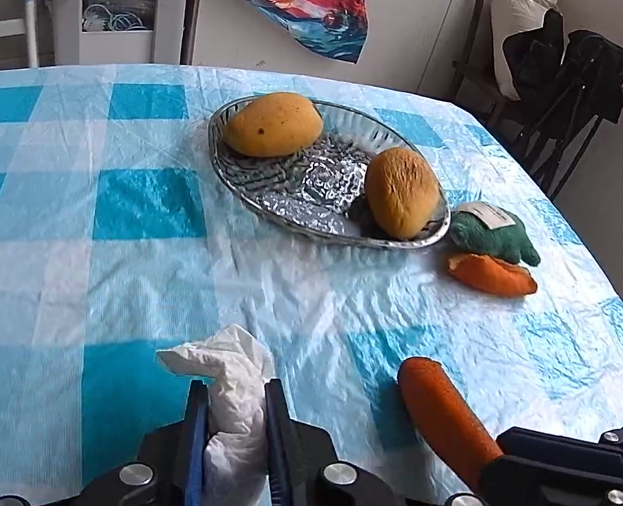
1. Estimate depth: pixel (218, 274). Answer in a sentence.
Relative to the camera, pixel (218, 274) sits at a depth of 7.1 inches.
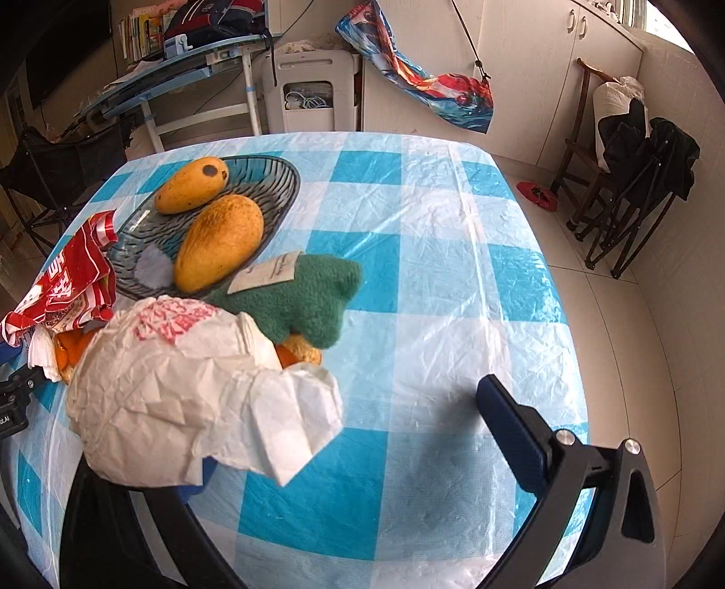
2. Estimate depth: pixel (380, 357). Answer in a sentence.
Relative to the camera, pixel (380, 357) sits at a depth of 4.8 inches.
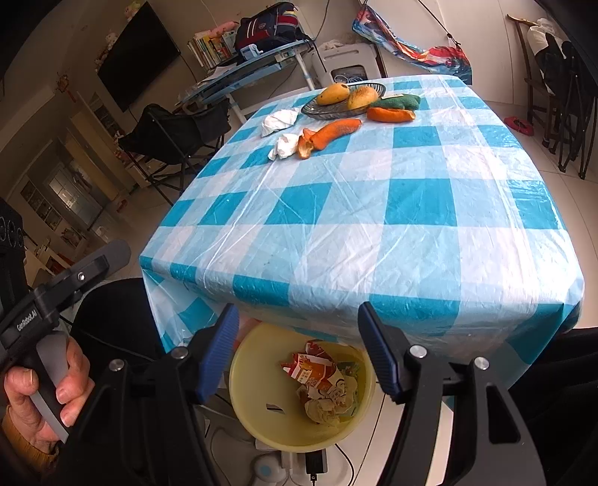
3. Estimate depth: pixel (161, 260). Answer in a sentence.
Relative to the camera, pixel (161, 260) sits at a depth of 9.9 inches.
